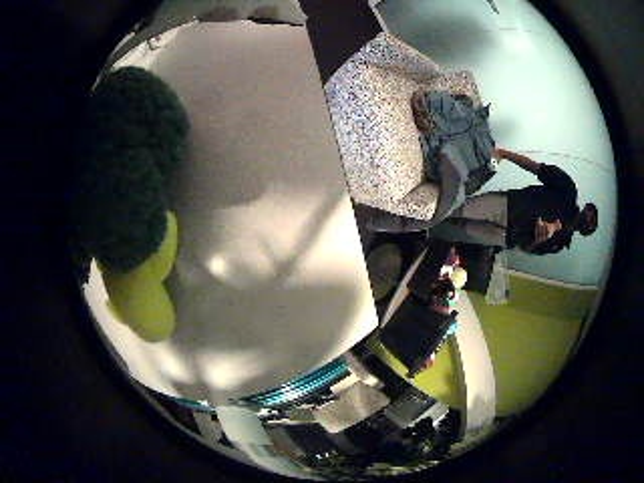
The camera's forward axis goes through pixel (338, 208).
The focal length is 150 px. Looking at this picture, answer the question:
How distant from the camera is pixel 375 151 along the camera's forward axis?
2.118ft

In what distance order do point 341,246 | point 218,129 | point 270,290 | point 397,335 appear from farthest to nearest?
point 397,335 → point 341,246 → point 270,290 → point 218,129

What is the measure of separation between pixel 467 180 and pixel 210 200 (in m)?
1.02

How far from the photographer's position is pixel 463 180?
0.66 m

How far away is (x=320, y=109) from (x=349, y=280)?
15.8 cm

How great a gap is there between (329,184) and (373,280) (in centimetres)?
138.4

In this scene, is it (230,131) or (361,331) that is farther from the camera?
(361,331)

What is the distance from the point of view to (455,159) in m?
0.66

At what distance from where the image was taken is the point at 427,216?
0.58 metres

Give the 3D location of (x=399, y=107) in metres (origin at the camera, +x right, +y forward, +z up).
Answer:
(0.293, 0.626, 0.477)

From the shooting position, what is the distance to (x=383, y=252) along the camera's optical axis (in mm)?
1294

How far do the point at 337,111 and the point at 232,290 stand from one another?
2.876ft

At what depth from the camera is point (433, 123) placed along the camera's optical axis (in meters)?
0.66

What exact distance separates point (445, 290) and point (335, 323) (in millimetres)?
894

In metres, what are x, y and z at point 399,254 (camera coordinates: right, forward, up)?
(0.613, 1.437, -0.513)

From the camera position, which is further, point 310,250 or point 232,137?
point 310,250

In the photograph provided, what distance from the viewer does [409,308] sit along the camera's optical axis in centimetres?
69.6

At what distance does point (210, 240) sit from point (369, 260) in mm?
1266

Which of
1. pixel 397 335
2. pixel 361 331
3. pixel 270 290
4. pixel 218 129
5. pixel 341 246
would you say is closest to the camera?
pixel 218 129

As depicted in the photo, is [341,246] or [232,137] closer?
[232,137]

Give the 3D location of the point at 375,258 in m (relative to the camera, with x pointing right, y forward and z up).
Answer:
(0.309, 1.246, -0.470)

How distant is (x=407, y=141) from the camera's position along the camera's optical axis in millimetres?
678

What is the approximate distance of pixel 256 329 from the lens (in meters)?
0.09
